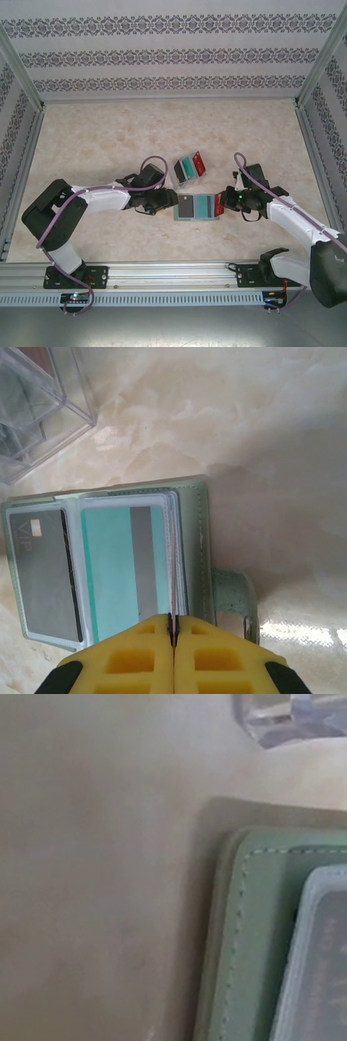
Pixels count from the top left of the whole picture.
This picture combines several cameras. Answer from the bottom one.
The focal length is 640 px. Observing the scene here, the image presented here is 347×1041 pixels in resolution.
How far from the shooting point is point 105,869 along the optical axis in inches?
3.51

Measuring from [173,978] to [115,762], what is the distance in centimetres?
3.5

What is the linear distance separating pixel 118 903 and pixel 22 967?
17 mm

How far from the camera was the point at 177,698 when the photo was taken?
90mm

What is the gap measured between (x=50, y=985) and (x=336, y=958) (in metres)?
0.051

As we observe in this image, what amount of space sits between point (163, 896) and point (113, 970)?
0.53 inches

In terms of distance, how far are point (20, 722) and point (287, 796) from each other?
47mm

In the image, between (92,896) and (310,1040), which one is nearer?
(92,896)

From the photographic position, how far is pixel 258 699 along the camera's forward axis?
99mm

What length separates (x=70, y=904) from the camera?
0.087 metres

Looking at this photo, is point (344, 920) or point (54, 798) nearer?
point (54, 798)

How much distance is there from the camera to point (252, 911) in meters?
0.102

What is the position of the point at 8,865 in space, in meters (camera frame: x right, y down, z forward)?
(-0.021, 0.000, 0.081)

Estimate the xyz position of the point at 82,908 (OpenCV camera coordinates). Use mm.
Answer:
(-13, 6, 88)

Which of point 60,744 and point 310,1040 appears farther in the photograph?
point 310,1040

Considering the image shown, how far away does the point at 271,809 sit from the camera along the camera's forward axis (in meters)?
0.105

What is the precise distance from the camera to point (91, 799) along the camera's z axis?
0.086m

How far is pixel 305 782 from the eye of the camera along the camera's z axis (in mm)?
108

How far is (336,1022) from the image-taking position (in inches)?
4.55

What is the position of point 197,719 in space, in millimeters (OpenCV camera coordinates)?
(3, -21, 93)

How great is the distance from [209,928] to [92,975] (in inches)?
0.80
